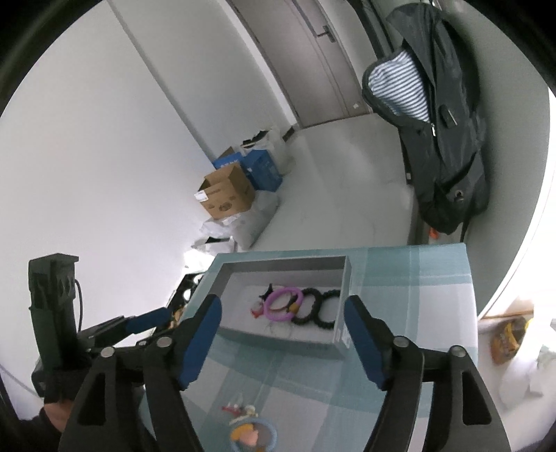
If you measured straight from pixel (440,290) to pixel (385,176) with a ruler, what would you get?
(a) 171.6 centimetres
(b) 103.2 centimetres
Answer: b
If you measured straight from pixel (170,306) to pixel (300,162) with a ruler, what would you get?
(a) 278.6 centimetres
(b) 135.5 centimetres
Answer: b
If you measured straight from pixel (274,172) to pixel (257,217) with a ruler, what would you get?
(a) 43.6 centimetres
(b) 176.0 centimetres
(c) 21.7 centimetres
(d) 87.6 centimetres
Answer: a
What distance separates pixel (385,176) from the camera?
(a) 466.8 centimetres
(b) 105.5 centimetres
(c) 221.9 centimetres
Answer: b
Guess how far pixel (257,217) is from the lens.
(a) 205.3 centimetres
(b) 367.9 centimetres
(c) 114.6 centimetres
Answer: c
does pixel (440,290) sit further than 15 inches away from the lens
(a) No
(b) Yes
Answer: a
